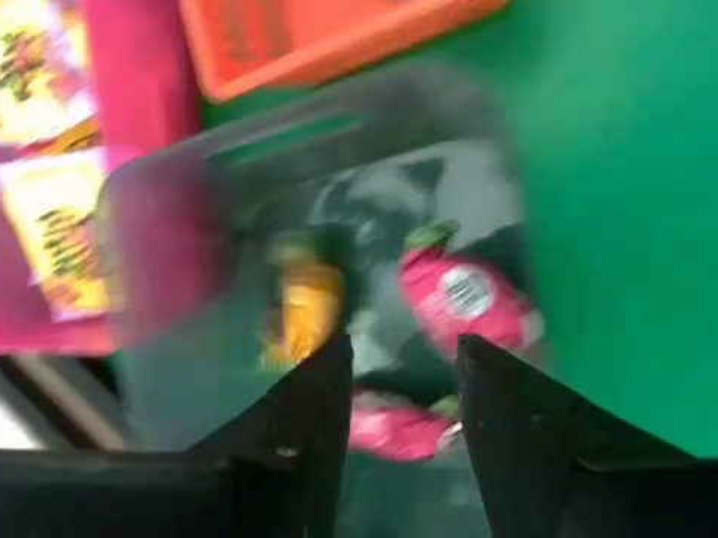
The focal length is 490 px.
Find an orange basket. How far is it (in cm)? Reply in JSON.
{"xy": [267, 42], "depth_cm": 19.2}
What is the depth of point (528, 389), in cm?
7.6
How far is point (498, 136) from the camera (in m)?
0.19
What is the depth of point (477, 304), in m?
0.17
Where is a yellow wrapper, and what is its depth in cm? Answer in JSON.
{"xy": [47, 186], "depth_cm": 22.3}
